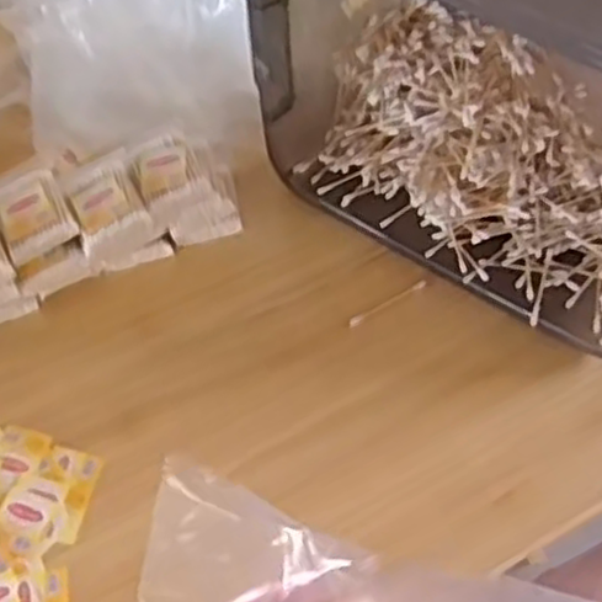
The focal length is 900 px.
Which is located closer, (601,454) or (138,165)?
(601,454)

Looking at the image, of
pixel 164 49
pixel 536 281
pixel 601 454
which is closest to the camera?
pixel 601 454

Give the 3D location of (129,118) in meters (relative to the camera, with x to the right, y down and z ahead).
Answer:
(-0.156, -0.168, 0.846)

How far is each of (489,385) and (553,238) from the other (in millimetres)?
144

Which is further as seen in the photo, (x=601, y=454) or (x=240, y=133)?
(x=240, y=133)

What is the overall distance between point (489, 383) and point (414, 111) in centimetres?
24.9

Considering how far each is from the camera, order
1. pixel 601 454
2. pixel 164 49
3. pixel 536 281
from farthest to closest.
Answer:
pixel 164 49, pixel 536 281, pixel 601 454

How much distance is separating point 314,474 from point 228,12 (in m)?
0.464

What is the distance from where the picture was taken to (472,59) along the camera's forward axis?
0.748 metres

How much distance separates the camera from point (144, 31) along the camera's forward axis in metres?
0.820

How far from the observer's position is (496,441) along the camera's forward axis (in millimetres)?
664

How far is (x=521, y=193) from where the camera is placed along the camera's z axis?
0.744 m

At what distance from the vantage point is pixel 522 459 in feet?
2.157

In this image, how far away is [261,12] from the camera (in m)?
0.703

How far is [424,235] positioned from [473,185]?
0.060 m

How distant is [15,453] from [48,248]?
161 millimetres

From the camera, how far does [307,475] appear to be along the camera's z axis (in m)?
0.667

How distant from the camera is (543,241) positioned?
73.0 centimetres

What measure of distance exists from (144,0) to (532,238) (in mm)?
403

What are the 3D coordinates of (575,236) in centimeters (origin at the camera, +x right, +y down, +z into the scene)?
(22.5, -5.3, 72.2)

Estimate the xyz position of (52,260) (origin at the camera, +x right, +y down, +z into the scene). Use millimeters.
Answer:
(-196, -32, 733)

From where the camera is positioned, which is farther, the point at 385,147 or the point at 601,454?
the point at 385,147

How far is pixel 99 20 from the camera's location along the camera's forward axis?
0.790m
